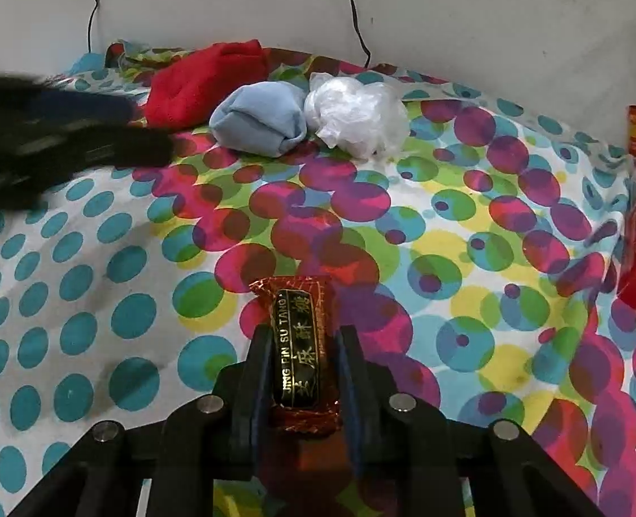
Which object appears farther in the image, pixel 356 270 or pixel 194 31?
pixel 194 31

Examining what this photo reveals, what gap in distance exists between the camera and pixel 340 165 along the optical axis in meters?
0.20

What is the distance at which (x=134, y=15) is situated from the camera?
1.007 ft

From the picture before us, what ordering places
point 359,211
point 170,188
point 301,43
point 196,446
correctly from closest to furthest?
point 196,446 → point 359,211 → point 170,188 → point 301,43

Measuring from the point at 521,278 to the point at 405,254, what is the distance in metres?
0.06

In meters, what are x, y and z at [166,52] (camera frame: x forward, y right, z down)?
(0.316, -0.170, -0.234)

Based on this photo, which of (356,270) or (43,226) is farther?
(43,226)

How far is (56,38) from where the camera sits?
375 millimetres

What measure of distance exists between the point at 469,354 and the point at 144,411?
12.9cm

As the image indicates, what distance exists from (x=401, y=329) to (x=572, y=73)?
0.25 meters

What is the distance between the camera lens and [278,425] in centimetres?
10.3

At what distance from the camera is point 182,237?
171 millimetres

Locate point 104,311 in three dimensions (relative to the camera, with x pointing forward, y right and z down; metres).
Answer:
(0.146, -0.104, 0.027)

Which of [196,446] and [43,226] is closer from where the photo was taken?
[196,446]

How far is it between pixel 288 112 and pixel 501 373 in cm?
17.0

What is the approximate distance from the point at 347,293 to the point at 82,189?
207 millimetres

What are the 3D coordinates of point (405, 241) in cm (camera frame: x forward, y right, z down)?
(16.0, 4.1, -0.8)

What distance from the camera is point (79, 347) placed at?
0.13m

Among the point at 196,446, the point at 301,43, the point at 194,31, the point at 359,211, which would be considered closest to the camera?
the point at 196,446

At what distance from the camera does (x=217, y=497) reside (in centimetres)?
9.6

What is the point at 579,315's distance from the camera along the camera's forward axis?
0.357 ft

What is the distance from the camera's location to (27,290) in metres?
0.15

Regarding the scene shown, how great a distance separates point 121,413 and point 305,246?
0.11 m
